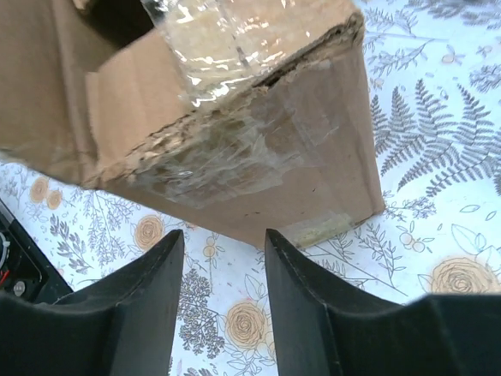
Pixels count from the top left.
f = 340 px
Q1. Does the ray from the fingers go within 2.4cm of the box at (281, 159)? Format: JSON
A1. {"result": false}

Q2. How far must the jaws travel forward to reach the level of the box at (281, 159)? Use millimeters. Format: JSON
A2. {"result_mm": 18}

